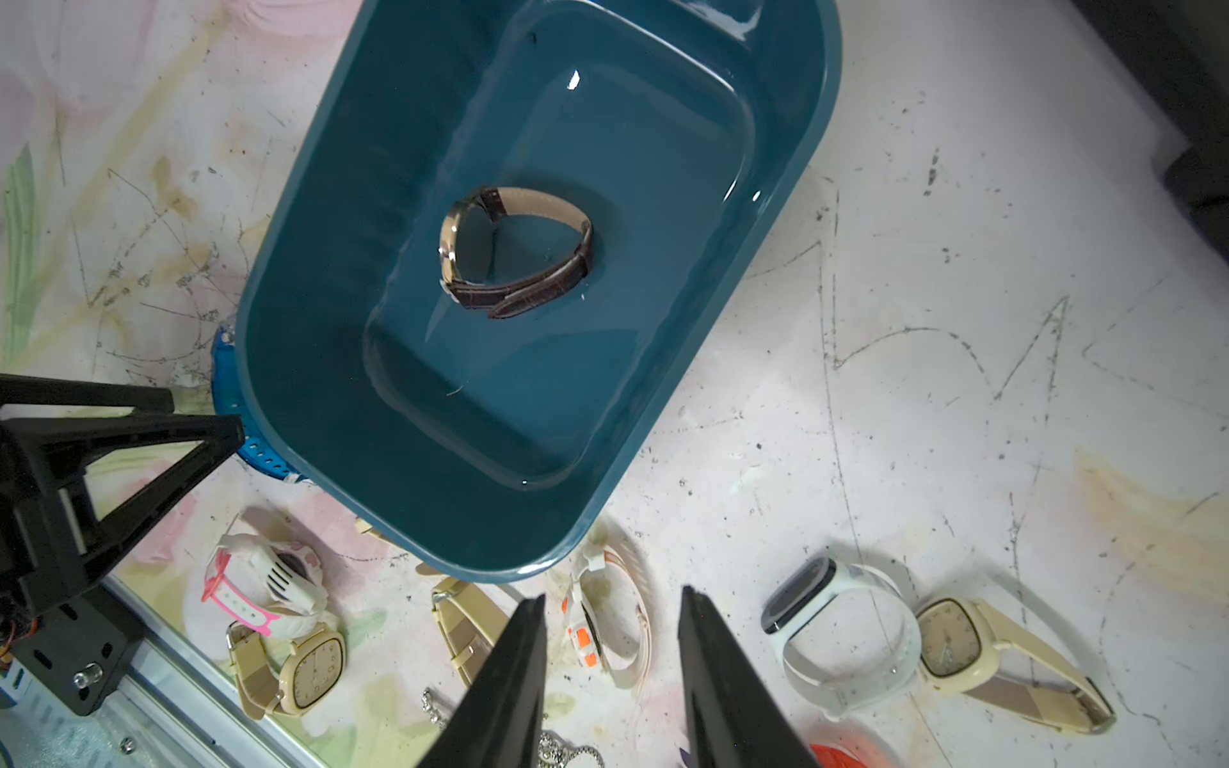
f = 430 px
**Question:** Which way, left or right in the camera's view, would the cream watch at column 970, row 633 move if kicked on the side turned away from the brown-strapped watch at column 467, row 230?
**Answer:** Left

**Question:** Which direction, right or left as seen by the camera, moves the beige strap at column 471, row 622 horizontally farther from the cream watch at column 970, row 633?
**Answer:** Left

